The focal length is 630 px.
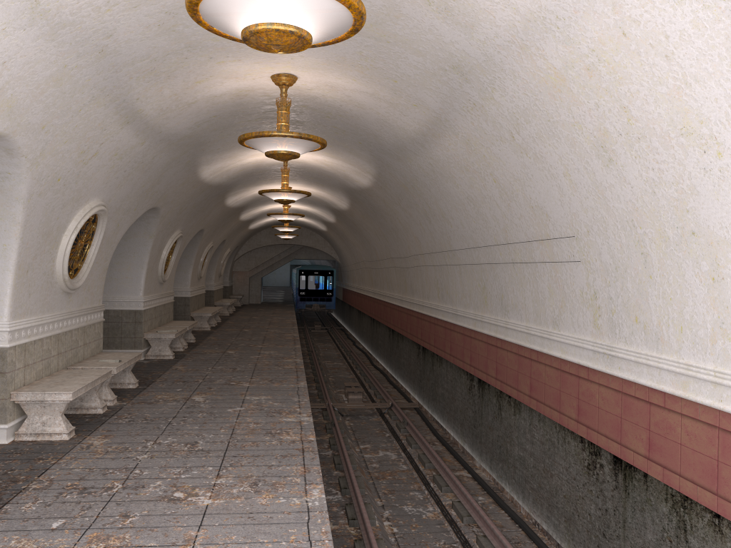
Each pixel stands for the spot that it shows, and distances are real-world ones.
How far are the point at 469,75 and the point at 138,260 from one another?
8725 mm

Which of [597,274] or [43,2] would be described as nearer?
[43,2]

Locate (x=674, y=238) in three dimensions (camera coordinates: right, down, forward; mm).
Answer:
(2122, -243, 4352)

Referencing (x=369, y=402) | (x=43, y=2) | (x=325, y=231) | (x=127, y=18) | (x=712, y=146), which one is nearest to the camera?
(x=712, y=146)

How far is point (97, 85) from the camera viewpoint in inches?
223

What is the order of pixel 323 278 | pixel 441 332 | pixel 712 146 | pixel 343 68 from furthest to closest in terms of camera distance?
pixel 323 278 → pixel 441 332 → pixel 343 68 → pixel 712 146

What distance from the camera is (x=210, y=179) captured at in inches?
489

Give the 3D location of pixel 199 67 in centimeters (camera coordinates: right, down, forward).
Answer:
(-169, -210, 644)

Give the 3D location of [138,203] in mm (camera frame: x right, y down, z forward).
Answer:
(-3510, -1089, 9803)

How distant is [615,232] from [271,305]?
27492 mm

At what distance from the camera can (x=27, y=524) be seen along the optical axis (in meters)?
4.42

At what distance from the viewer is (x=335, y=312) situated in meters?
37.9

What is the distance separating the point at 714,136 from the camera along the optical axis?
3599 millimetres

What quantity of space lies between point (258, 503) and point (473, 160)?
4306mm

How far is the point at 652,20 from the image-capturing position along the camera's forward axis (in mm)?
3443

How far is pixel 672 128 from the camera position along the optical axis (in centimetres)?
390

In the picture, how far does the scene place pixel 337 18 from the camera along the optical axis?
349 centimetres

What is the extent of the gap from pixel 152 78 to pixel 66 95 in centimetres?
100

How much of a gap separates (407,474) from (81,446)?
468 centimetres

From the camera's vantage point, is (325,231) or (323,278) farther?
(323,278)

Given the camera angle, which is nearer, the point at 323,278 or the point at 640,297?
the point at 640,297

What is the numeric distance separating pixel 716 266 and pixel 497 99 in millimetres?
2382

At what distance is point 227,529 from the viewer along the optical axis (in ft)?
14.4
